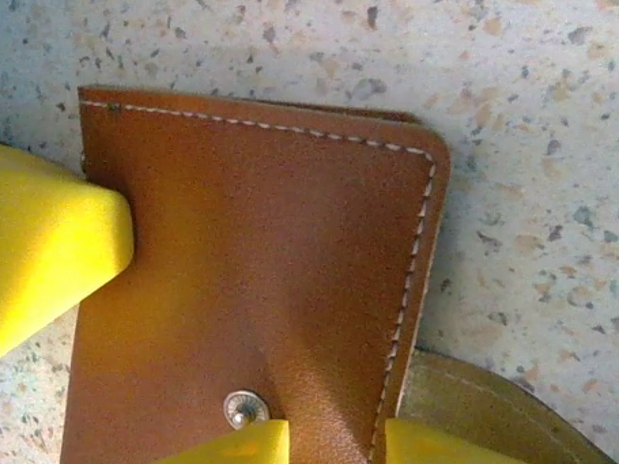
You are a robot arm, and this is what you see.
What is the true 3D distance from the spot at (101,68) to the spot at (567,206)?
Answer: approx. 9.9 centimeters
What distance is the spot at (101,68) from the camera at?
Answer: approx. 11.9 centimeters
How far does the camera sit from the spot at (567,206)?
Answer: approx. 8.4 centimeters
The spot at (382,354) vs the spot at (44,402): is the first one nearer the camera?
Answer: yes
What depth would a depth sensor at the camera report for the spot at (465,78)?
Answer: approx. 8.8 centimeters
